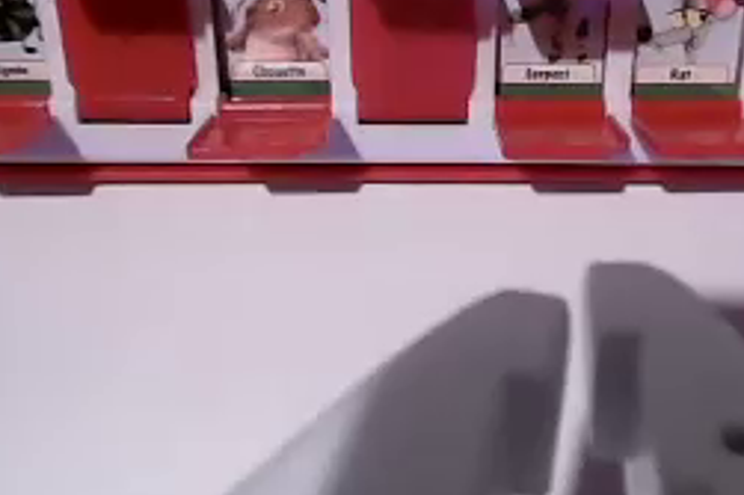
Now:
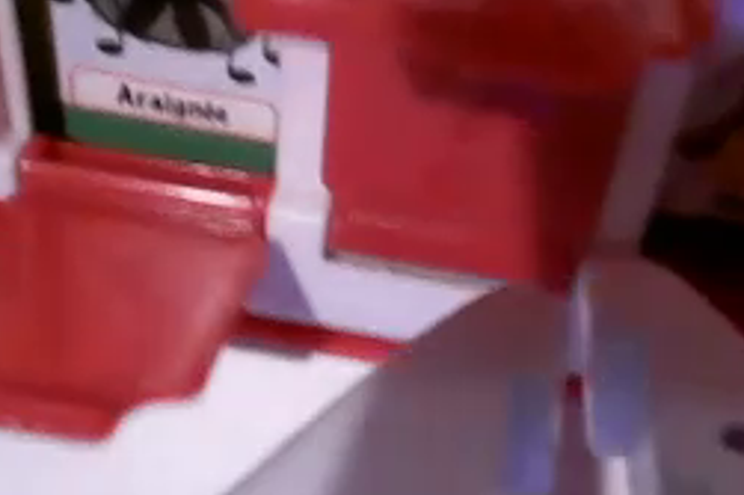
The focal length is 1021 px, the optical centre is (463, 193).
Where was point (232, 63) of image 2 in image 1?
[24, 44]
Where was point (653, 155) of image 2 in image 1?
[209, 48]
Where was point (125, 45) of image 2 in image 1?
out of view
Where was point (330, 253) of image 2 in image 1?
[84, 125]
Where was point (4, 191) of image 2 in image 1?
out of view
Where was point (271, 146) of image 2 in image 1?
[50, 81]
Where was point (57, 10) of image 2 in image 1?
out of view
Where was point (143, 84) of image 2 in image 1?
out of view
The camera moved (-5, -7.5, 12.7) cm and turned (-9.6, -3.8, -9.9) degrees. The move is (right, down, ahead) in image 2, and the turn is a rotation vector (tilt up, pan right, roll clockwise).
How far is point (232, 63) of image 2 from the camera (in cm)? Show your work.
Match in image 1: (24, 44)
Lens distortion: small
Corrected for the turn = (24, 44) rotated by (9.6, 3.8, 9.9) degrees = (132, -200)
Shift in y = -200 − 63 = -263 px
Pixels from centre = -200 − 193 = -393 px
Depth = (focal length × move down − pixels from centre × move ahead) ÷ shift = (1021 × (-7.5) − (-393) × 12.7) ÷ (-263) = (-7657.5 − (-4991.1)) ÷ (-263) = -2666.4 ÷ (-263) = 10.1 cm
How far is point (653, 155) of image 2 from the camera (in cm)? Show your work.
Match in image 1: (209, 48)
Lens distortion: small
Corrected for the turn = (209, 48) rotated by (9.6, 3.8, 9.9) degrees = (315, -166)
Shift in x = 315 − 653 = -338 px
Pixels from centre = 315 − 463 = -148 px
Depth = (focal length × move right − pixels from centre × move ahead) ÷ shift = (1021 × (-5) − (-148) × 12.7) ÷ (-338) = (-5105 − (-1879.6)) ÷ (-338) = -3225.4 ÷ (-338) = 9.5 cm
